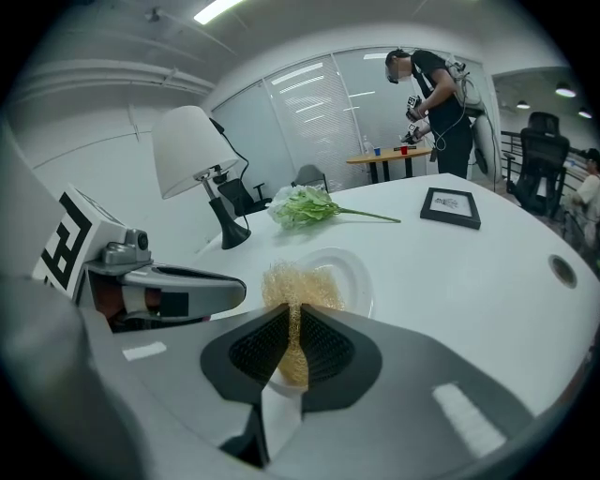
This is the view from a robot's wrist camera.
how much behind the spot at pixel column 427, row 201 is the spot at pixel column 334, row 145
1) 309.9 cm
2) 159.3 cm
2
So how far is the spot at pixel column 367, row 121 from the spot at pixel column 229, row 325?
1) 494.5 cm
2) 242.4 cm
2
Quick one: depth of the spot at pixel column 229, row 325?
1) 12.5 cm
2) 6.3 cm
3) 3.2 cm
2
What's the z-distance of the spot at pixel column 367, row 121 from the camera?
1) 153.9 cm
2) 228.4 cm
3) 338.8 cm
1
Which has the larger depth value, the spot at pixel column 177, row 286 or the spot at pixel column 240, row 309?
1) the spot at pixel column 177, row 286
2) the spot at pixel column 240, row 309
2
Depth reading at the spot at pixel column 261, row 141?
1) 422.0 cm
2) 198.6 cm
2
